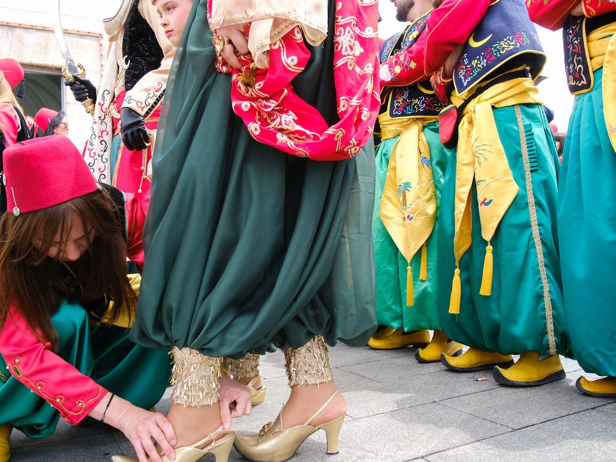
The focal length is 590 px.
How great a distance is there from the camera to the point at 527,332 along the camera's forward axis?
6.75 ft

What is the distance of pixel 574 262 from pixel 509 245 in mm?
277

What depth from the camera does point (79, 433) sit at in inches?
66.4

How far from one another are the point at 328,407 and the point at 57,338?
2.14 feet

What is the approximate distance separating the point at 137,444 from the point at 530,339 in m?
1.40

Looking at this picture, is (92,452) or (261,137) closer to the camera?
(261,137)

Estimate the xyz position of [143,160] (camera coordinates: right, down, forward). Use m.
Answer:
(-0.57, -0.24, 2.08)

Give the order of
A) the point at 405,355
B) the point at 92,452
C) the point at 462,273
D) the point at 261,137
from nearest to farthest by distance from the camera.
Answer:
the point at 261,137 → the point at 92,452 → the point at 462,273 → the point at 405,355

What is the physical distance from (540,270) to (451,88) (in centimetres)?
85

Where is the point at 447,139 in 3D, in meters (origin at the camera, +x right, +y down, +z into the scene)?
(0.57, -0.37, 2.41)

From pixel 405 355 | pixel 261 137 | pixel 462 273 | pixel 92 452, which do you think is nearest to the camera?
pixel 261 137

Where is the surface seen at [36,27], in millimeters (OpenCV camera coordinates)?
(-3682, -2754, 8125)

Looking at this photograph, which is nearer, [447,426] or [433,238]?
[447,426]

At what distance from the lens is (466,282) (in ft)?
7.62

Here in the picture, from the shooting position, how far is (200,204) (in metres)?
1.26

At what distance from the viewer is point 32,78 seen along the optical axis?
9067mm

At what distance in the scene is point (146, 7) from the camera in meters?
2.15

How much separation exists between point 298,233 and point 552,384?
1.28 meters

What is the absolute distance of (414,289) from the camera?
2.63 meters

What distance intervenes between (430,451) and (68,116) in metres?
8.25

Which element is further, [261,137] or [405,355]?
[405,355]

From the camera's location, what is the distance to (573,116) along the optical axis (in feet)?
6.60

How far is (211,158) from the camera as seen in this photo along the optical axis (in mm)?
1270
